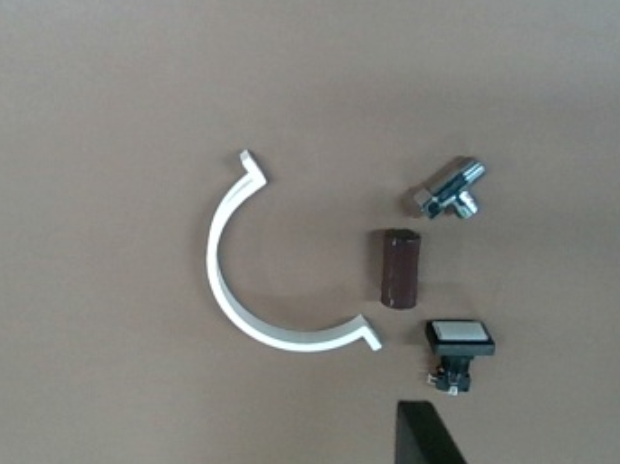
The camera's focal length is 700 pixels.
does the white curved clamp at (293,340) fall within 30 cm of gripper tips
No.
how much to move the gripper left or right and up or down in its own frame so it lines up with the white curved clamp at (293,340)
Right by 6.0 cm, then down by 11.3 cm.
